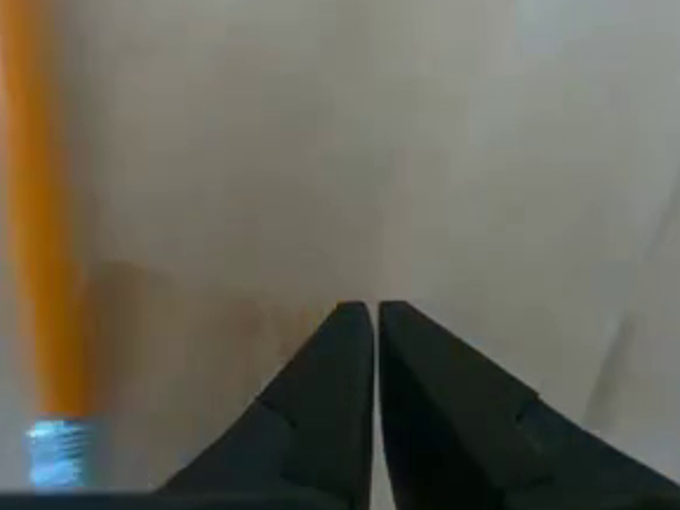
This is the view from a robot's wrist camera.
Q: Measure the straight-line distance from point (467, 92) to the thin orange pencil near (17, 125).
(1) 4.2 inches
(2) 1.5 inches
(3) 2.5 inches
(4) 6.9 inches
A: (3) 2.5 inches
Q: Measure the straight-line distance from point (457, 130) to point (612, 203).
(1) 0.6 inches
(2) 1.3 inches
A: (2) 1.3 inches
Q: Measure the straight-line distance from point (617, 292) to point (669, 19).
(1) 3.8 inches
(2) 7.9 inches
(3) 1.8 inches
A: (3) 1.8 inches
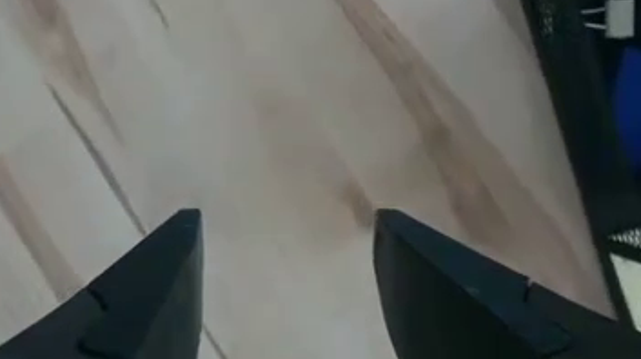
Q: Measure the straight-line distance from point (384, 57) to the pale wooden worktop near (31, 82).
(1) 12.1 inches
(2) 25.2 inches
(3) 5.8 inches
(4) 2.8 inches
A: (3) 5.8 inches
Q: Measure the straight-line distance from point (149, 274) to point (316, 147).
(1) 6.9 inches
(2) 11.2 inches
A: (1) 6.9 inches
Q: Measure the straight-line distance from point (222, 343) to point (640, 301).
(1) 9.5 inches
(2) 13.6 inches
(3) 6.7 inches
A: (3) 6.7 inches
